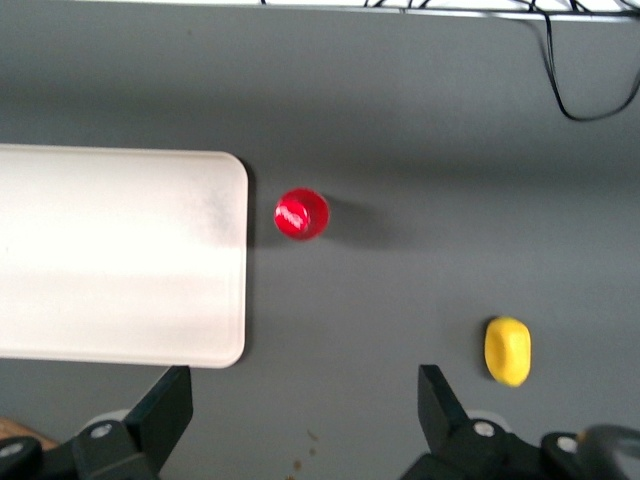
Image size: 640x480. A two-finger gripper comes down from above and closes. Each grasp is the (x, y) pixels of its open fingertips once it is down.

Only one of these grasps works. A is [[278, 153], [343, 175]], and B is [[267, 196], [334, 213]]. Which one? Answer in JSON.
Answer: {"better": "B", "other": "misses"}

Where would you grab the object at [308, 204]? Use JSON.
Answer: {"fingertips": [[255, 193], [344, 232]]}

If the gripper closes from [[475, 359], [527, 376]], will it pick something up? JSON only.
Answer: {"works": true}

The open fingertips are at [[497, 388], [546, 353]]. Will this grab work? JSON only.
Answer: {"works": false, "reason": "slips"}

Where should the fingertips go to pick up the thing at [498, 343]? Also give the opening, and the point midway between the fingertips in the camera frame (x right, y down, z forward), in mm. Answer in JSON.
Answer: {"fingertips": [[480, 364], [530, 330]], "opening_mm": 73, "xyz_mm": [222, 132, 471]}

